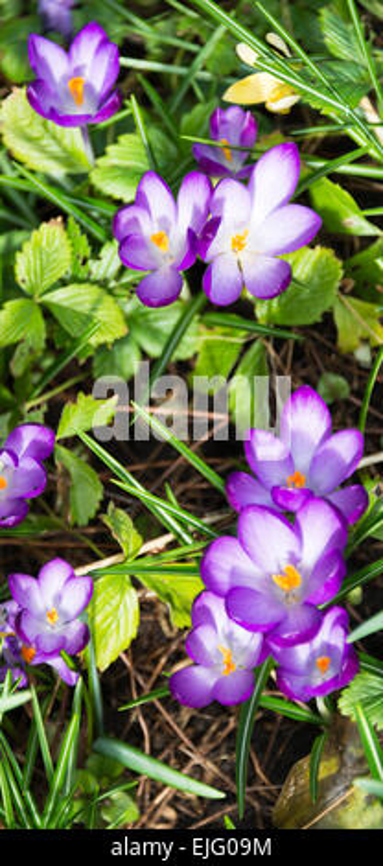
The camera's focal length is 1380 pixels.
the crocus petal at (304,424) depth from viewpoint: 49.5 cm
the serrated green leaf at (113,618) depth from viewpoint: 53.4 cm
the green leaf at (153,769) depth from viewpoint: 51.7 cm
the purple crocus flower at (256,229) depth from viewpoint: 53.5 cm
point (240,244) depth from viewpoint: 52.9 cm
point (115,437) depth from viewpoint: 60.9 cm
